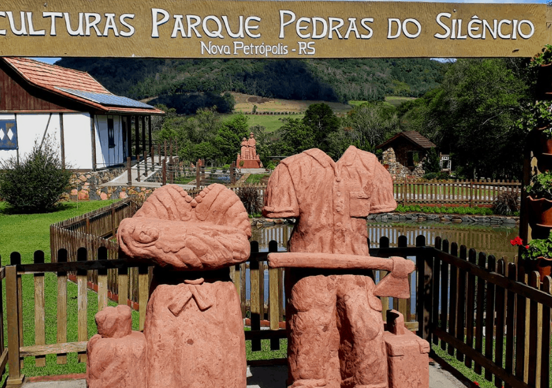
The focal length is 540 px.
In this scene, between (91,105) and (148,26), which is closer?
(148,26)

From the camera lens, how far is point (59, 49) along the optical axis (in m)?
4.79

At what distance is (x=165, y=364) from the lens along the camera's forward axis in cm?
352

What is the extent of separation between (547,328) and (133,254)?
297cm

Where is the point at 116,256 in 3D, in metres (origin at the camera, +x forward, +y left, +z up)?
(8.28, 2.46, -0.96)

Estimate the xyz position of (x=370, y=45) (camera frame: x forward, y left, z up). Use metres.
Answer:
(5.27, -0.90, 1.42)

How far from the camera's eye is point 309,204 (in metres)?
3.92

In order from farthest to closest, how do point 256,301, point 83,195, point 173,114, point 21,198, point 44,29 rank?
1. point 173,114
2. point 83,195
3. point 21,198
4. point 256,301
5. point 44,29

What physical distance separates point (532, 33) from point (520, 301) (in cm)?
275

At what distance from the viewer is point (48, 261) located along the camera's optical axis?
1128cm

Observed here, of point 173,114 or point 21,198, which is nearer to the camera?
point 21,198

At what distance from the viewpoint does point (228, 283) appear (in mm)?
3707

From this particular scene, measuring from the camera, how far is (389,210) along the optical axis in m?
4.06

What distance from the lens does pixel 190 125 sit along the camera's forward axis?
144ft

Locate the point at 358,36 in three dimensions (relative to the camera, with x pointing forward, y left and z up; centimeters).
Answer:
(523, -79, 150)

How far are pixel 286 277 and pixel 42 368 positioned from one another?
9.41ft

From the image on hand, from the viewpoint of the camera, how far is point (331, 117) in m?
39.4

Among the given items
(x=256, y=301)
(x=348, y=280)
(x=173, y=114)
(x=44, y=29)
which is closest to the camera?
(x=348, y=280)

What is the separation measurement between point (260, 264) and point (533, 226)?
2866 millimetres

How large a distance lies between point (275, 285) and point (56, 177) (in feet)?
46.2

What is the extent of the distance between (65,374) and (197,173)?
49.8 ft

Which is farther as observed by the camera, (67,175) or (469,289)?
(67,175)

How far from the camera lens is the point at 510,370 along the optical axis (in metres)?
4.44
